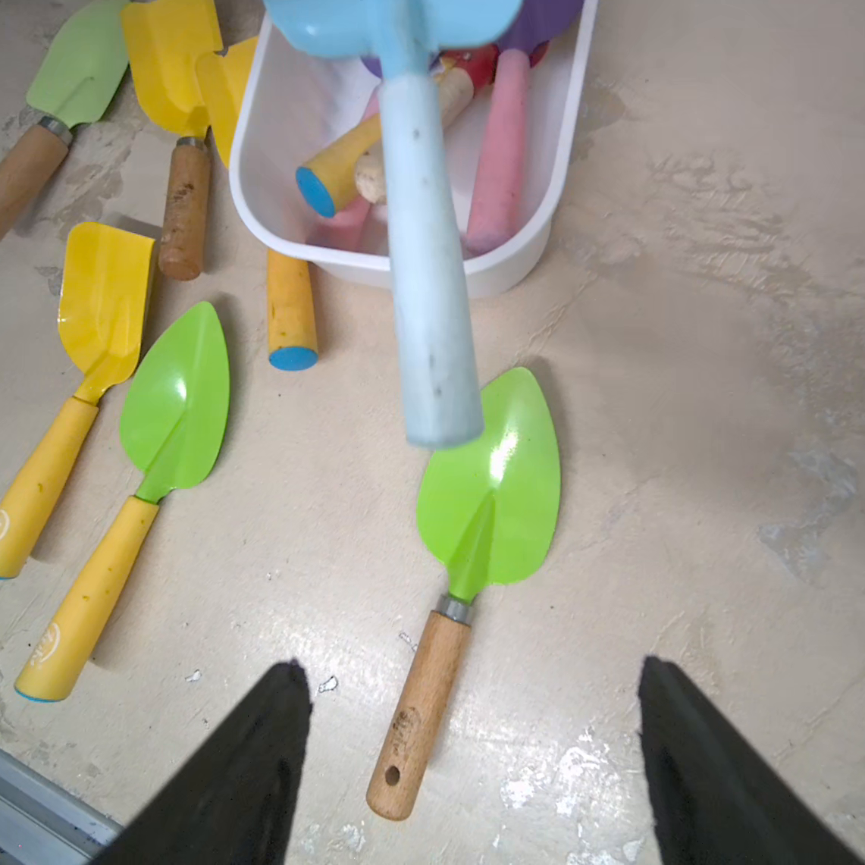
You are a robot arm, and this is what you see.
**I want to know how far the green shovel at <177, 405> is from the camera.**
~30.7 cm.

**Is the gripper currently to the right of the green shovel at <177, 405>, so that it must move left? Write 1 for yes and 0 for no.**
1

**How far must the end effector travel sideways and vertically to aim directly at the pink handle at <501, 158>?**
Right by 1.4 cm, then up by 7.6 cm.

